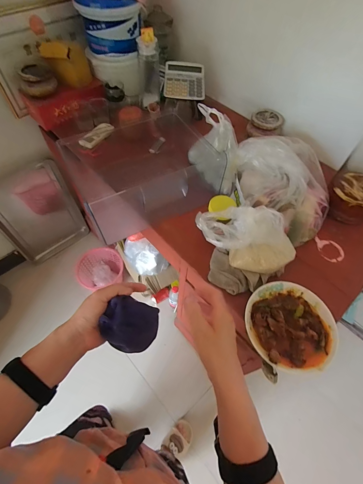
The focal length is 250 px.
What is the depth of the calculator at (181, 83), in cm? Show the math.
Edges: (163, 80), (204, 80)
Actual size: about 15.9 cm
Size in pixels = 204 - 163 = 41 px
Depth = focal length * actual size / size in pixels = 250 * 15.9 / 41 = 97.0 cm
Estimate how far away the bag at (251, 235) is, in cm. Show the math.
Edges: (196, 216), (294, 258)
Actual size: about 24.8 cm
Size in pixels = sqrt((294 - 196)^2 + (258 - 216)^2) = 107 px
Depth = focal length * actual size / size in pixels = 250 * 24.8 / 107 = 57.9 cm
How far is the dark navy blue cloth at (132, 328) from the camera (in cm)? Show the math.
Edges: (98, 324), (158, 324)
Actual size: about 9.4 cm
Size in pixels = 158 - 98 = 60 px
Depth = focal length * actual size / size in pixels = 250 * 9.4 / 60 = 39.2 cm
